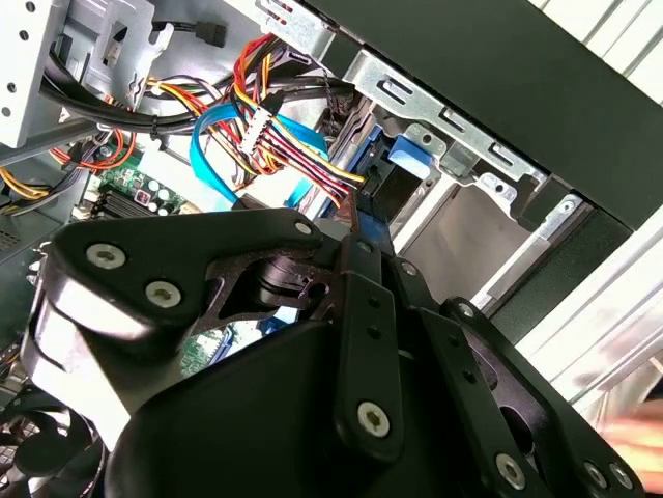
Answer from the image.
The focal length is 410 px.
what depth is point 264,404 at
Answer: 6.7 centimetres
what depth is point 424,117 at
Answer: 14.3 centimetres
what depth is point 199,243 at
Answer: 8.7 centimetres
what depth is point 490,227 at
Answer: 23.0 centimetres
